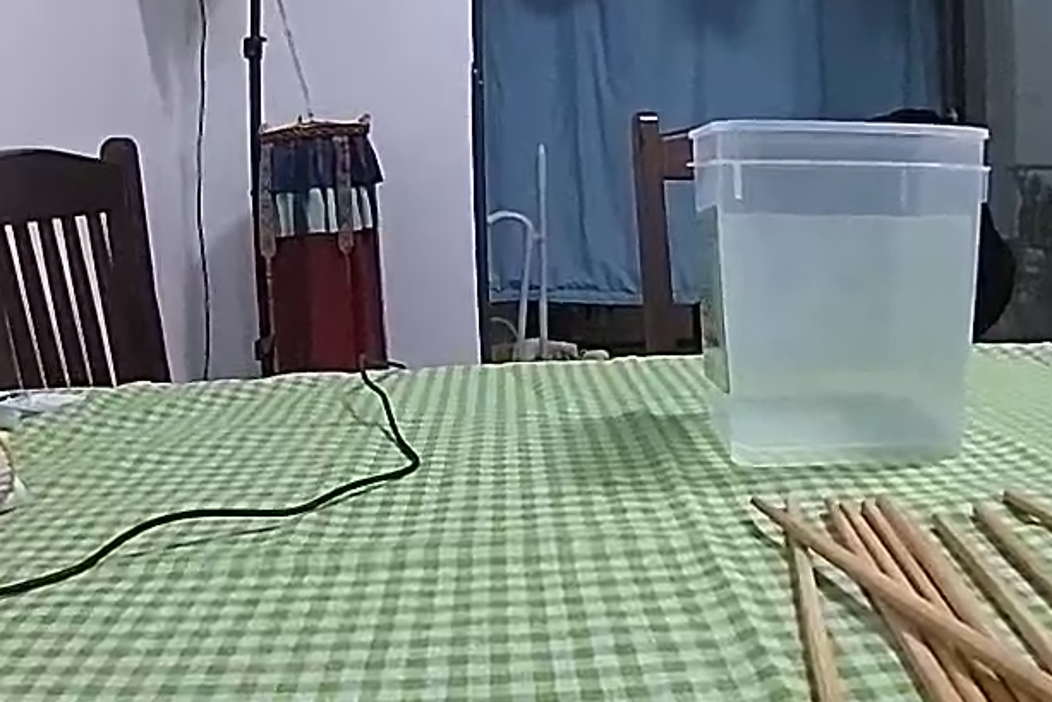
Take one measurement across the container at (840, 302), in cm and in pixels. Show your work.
Physical size ≈ 14.0 cm
Edge pixels: (705, 290), (973, 287)
Size in pixels = √((973 − 705)² + (290 − 287)²) = 268 px
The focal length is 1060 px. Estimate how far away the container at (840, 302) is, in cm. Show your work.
Distance = focal length × physical size / size in pixels = 1060 × 14.0 / 268 = 55.4 cm
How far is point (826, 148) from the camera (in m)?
0.50
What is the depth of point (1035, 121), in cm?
232.3
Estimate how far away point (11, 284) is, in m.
0.84
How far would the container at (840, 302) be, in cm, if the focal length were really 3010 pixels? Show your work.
Distance = focal length × physical size / size in pixels = 3010 × 14.0 / 268 = 157.2 cm
